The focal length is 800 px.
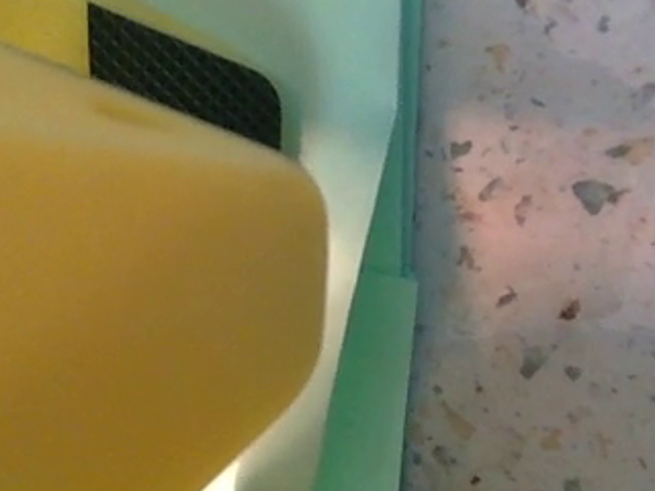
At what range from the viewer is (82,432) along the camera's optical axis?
37mm

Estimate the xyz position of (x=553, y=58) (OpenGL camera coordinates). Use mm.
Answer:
(22, 18, -79)

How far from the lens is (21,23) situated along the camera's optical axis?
7.7 cm

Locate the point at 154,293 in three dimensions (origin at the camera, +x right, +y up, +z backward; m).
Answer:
(-0.009, -0.002, -0.039)

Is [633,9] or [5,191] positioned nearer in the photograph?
[5,191]

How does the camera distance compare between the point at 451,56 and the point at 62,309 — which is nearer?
the point at 62,309

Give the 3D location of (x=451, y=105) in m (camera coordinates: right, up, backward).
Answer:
(0.013, 0.015, -0.086)

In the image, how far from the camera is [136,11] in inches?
3.31

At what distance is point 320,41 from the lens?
9.0 cm

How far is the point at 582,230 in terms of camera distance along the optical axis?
3.13 inches

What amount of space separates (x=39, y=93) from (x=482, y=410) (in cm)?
6.4

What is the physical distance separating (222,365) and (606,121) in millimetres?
50

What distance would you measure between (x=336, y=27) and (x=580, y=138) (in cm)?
2.9

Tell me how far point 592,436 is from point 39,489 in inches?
2.40

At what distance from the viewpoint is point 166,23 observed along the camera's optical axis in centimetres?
8.6

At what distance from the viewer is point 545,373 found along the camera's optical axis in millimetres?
83

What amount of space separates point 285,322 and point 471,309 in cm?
4.2

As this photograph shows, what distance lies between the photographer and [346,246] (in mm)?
92

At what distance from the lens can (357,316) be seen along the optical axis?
3.64 inches

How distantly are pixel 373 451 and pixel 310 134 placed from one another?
0.037m

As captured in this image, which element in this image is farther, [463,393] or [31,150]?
[463,393]
